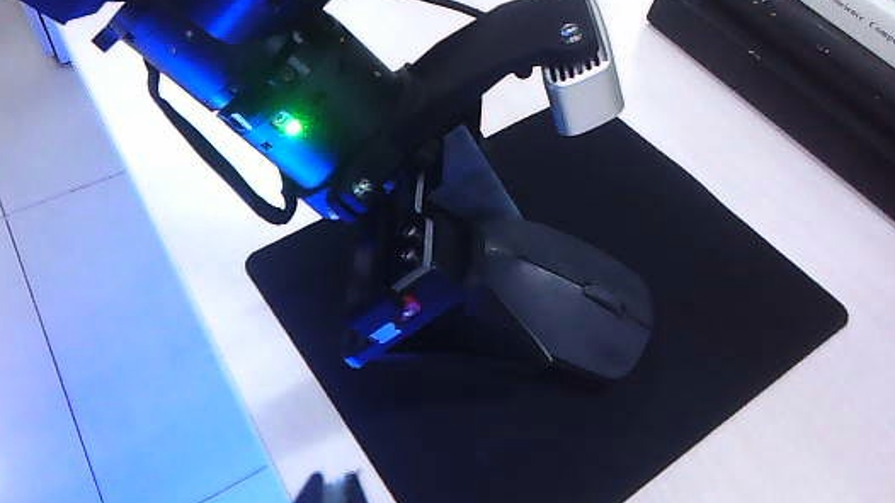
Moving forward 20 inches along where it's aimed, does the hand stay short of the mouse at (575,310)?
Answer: No.
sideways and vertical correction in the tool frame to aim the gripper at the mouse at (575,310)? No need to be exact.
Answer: It's 3 inches to the right and 5 inches down in the gripper's frame.
